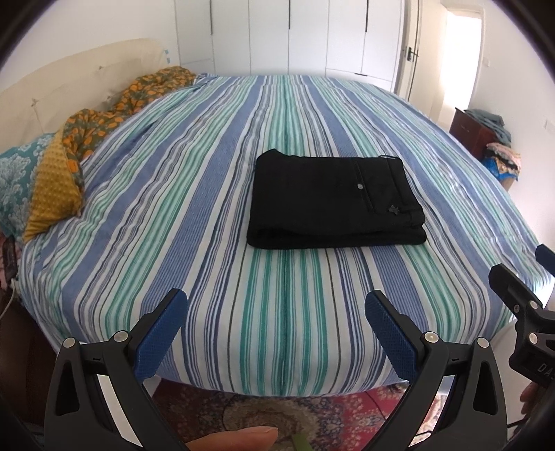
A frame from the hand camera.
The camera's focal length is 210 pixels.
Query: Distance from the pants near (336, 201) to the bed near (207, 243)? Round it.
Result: 20 cm
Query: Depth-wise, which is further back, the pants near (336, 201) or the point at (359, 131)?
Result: The point at (359, 131)
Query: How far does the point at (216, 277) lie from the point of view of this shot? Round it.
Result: 26 cm
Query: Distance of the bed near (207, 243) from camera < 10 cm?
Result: Nope
